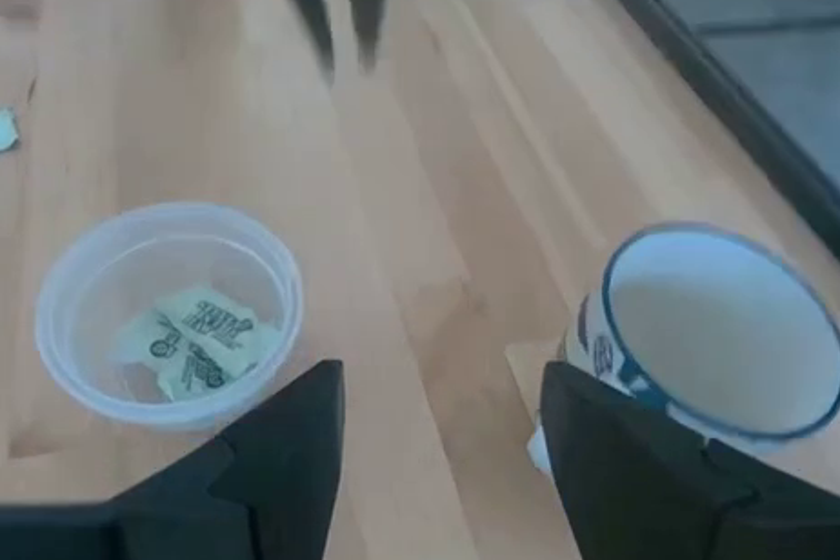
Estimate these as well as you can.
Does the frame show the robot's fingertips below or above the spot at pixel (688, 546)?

above

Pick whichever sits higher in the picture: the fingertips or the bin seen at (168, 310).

the bin seen at (168, 310)

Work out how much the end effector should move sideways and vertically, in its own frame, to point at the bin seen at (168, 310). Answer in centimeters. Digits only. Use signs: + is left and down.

[11.5, 4.7]

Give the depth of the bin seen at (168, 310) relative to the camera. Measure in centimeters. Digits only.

28.0

